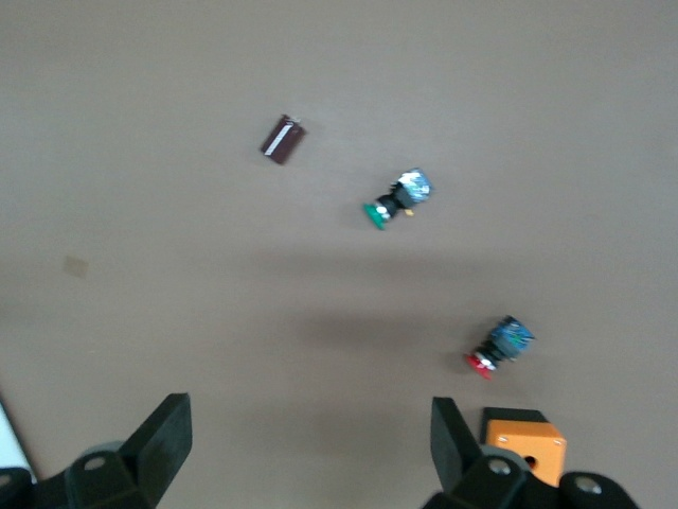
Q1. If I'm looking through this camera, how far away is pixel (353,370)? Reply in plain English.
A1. Estimated at 21.0 inches.

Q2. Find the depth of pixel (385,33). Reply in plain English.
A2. Around 18.5 inches.

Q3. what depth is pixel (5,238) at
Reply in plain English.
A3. Its depth is about 20.8 inches.

